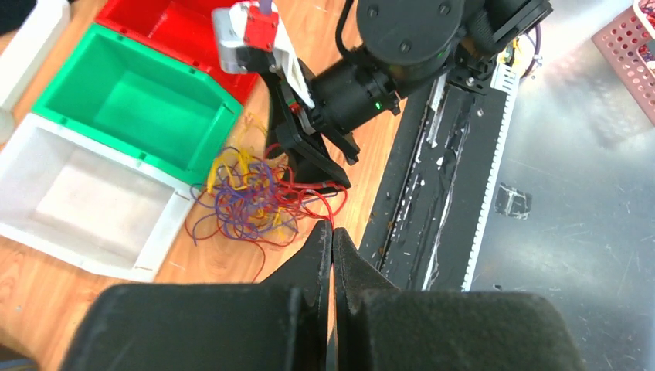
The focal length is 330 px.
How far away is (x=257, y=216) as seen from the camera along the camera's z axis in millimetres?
422

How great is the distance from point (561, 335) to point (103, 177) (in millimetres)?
498

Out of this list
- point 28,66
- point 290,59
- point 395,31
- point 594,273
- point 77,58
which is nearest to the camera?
point 395,31

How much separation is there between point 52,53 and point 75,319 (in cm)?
34.1

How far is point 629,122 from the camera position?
1.842 feet

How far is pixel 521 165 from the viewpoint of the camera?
1.685ft

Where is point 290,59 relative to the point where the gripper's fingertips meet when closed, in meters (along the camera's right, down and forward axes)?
(-0.028, -0.104, 0.072)

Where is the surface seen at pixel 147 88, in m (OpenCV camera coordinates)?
(-0.250, -0.135, 0.446)

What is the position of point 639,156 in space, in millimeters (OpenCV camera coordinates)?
(514, -54, 552)

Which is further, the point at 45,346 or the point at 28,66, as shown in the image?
the point at 28,66

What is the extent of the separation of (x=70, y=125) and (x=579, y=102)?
0.726 meters

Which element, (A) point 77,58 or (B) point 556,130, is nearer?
(A) point 77,58

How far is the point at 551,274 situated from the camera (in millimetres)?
487

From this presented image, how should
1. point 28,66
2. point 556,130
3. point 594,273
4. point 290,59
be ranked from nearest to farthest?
1. point 290,59
2. point 28,66
3. point 594,273
4. point 556,130

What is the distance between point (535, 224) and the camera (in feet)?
1.635

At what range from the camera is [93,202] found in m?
0.411

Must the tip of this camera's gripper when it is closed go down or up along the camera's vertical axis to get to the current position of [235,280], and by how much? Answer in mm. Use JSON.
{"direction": "down", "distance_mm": 98}

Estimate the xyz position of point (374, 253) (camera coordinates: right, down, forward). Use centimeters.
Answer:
(5.7, 8.9, 46.3)

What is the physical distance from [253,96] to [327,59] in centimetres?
12.4

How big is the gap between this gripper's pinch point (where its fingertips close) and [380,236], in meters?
0.329

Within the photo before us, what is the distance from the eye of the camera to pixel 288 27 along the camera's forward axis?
49.6 centimetres

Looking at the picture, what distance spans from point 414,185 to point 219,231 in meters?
0.276

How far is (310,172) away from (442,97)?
0.322 metres

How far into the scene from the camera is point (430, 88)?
0.524 metres

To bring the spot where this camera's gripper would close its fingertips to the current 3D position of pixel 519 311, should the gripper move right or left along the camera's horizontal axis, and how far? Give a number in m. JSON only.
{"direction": "right", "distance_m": 0.019}

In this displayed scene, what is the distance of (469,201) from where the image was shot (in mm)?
488
